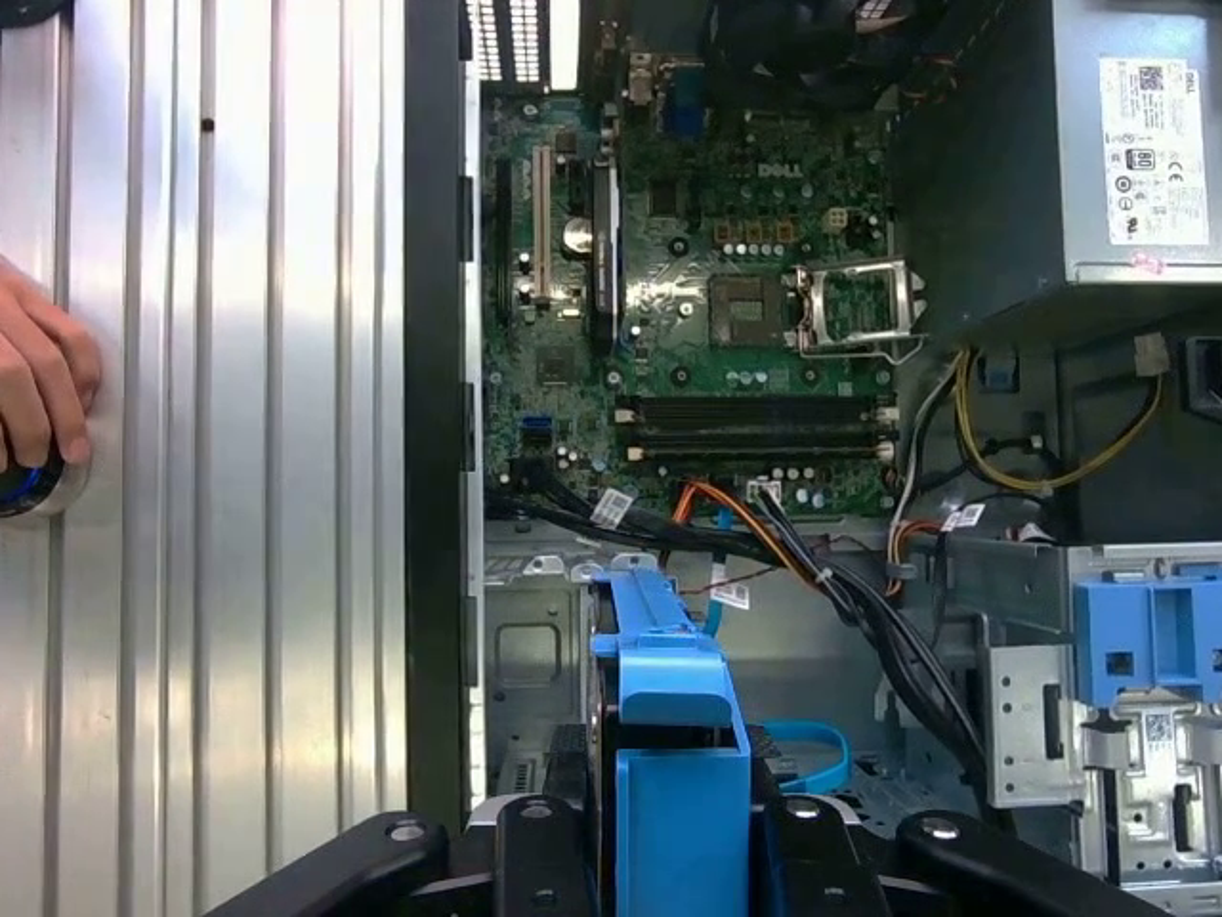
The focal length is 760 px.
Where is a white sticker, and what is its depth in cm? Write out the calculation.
Location: (1152, 96)
Opposite edges: (1149, 59), (1160, 246)
Size in the image = sqrt((1160 - 1149)^2 + (246 - 59)^2) = 187 px
Actual size: about 7.8 cm
Distance from the camera = focal length * actual size / size in the image = 760 * 7.8 / 187 = 31.7 cm
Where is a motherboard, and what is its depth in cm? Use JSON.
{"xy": [655, 224], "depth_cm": 43.7}
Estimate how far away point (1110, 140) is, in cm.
30.5
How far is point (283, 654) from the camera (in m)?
0.43
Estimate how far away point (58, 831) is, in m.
0.41
